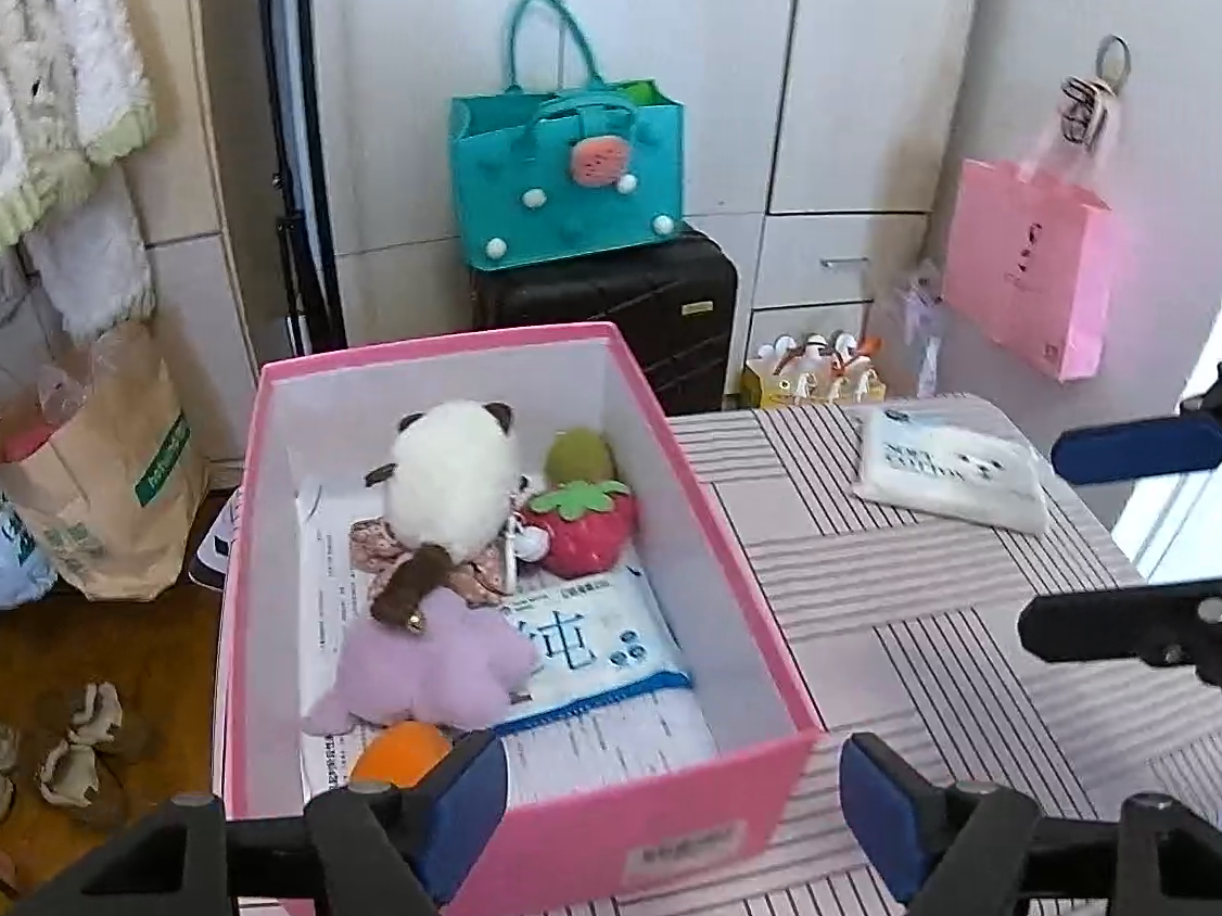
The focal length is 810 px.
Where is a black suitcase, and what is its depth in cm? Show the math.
Location: (663, 294)
Edge pixels: (473, 320), (732, 320)
Apparent span = 732 - 473 = 259 px
Real span ~ 35.8 cm
Depth = focal length * real span / apparent span = 810 * 35.8 / 259 = 112.0 cm
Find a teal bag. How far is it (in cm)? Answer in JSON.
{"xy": [549, 172], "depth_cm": 90.4}
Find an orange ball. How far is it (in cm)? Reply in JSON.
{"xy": [404, 750], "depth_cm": 32.7}
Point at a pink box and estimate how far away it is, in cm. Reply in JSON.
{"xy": [326, 417], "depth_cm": 43.3}
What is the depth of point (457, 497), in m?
0.39
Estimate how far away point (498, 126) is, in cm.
91.0
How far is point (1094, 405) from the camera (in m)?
1.05
